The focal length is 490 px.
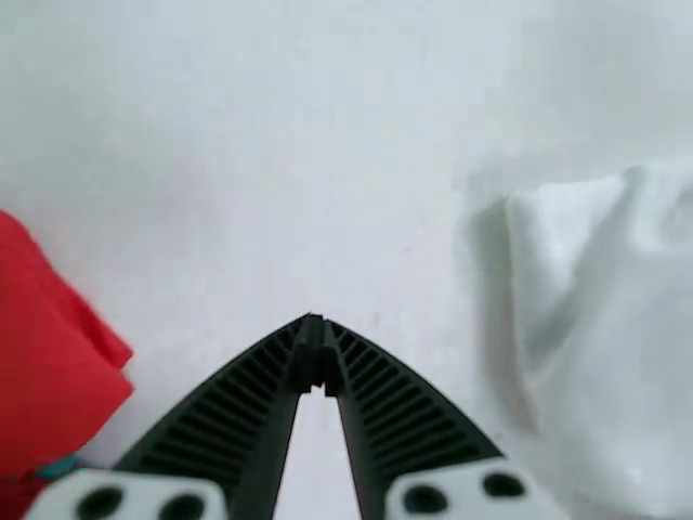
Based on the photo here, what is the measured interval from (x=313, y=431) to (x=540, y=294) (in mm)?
119

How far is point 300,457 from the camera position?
8.67 inches

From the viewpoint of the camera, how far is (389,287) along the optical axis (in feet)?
0.715

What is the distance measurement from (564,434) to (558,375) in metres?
0.027

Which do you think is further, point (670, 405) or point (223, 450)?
point (670, 405)

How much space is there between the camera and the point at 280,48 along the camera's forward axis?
0.712ft

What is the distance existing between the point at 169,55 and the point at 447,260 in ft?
0.503

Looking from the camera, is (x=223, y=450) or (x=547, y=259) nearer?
(x=223, y=450)

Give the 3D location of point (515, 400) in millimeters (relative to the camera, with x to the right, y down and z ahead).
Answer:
(76, 63, 219)

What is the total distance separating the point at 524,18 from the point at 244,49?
4.89 inches

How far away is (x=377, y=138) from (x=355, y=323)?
8.3 centimetres

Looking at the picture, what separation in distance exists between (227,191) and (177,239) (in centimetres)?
3.1

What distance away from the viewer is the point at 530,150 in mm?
216

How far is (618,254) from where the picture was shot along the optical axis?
0.712 feet

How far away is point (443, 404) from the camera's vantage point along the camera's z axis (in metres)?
0.095

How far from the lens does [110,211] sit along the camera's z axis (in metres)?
0.218

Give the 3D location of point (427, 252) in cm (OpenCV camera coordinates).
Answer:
(3.6, -0.3, 21.8)

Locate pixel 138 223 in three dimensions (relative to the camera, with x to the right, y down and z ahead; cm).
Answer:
(-9.2, -1.6, 21.8)

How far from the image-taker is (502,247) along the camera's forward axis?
0.714 ft

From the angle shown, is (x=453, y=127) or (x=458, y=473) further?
(x=453, y=127)

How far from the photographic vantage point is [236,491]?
3.00 inches
